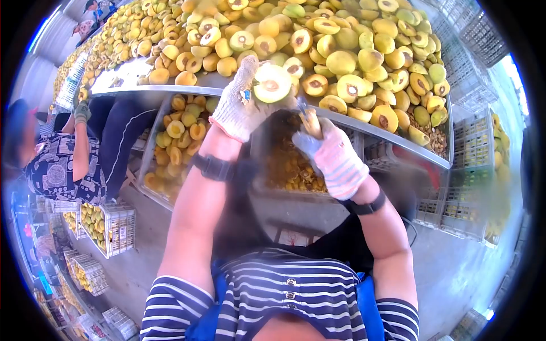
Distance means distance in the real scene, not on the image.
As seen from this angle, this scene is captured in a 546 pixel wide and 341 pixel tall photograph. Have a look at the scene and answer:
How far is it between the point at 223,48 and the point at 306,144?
0.373 m

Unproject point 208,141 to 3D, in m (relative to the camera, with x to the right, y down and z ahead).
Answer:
(-0.097, -0.045, 0.274)

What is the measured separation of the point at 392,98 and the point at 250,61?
0.361m

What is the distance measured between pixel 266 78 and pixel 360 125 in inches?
9.21

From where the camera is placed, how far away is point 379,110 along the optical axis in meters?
0.333

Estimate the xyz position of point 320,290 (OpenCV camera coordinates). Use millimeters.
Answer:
(81, 184, 209)

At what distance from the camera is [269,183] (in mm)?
741

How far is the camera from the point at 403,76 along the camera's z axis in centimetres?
30.8

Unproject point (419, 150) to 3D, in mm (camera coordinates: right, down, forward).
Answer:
(384, -47, 316)

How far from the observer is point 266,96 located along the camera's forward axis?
0.929ft

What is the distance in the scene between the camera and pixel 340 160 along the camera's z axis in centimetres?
24.2

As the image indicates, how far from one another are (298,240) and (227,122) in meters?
0.657

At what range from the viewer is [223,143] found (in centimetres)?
27.5

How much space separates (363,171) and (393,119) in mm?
207

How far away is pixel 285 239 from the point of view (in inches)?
28.36

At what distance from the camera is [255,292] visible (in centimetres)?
20.4

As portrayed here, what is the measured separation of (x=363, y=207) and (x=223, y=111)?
27.7 cm

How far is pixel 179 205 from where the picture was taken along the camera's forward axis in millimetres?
263
